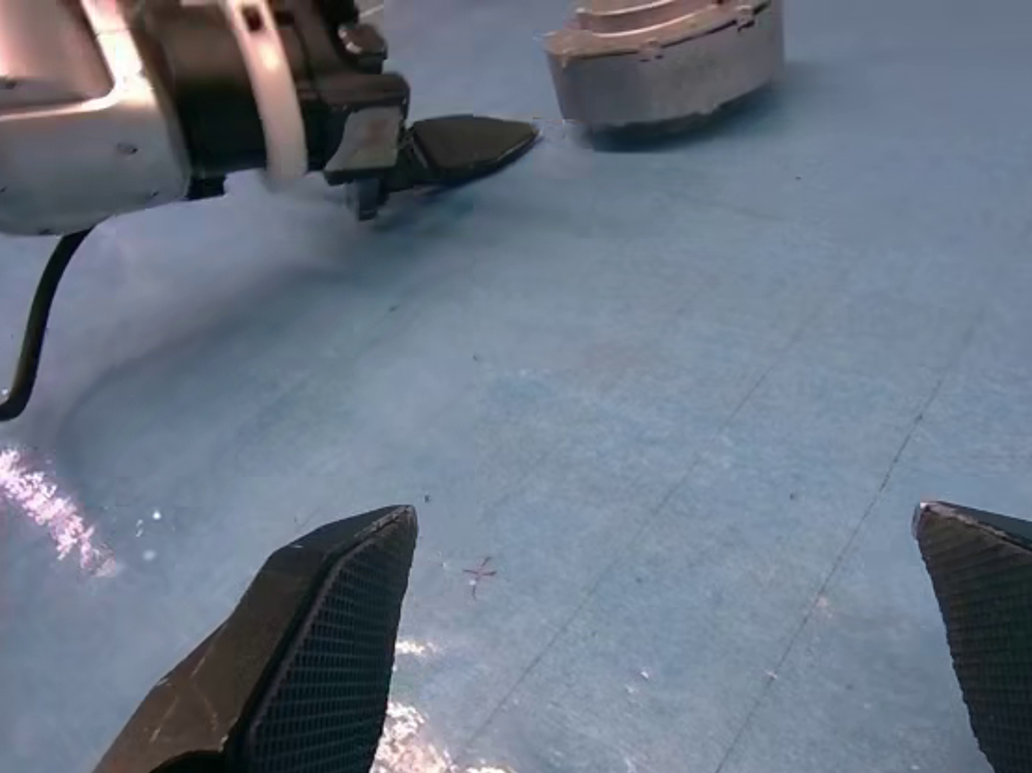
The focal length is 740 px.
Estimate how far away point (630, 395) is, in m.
0.205
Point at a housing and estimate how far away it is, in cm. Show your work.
Position in the image: (665, 56)
Edges: (550, 69), (777, 69)
Apparent span = 777 - 550 = 227 px
Physical span ≈ 9.3 cm
Depth = focal length * physical span / apparent span = 740 * 9.3 / 227 = 30.3 cm
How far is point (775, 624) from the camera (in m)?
0.143
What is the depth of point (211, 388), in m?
0.264
